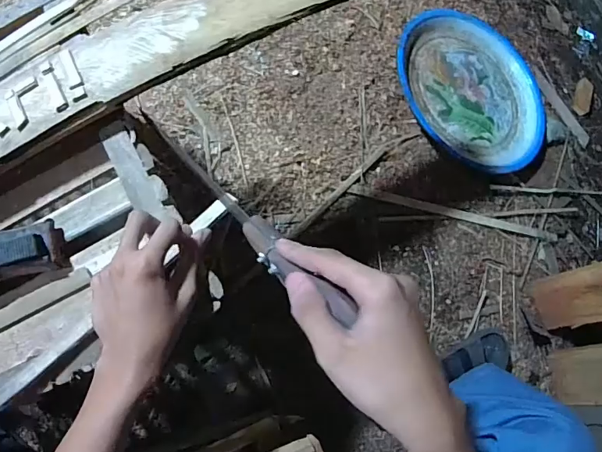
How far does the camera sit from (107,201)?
1.464ft

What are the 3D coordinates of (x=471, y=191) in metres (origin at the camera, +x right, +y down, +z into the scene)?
(0.353, -0.066, 0.950)

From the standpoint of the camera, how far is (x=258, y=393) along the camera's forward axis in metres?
0.806

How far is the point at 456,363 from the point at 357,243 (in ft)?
0.934

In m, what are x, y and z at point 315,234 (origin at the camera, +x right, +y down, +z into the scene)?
(0.026, 0.015, 0.870)

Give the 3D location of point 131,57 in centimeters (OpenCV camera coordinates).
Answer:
(-15.8, -15.9, 41.4)

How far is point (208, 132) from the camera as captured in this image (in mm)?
863

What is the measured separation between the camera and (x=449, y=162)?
94.6 cm

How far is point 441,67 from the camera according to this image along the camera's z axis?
0.996 meters

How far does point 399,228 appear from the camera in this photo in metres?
0.906

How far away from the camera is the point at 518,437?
388 millimetres

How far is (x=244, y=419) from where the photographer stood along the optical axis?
79.4cm

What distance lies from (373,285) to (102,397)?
0.770 feet

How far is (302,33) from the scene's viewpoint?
3.155ft
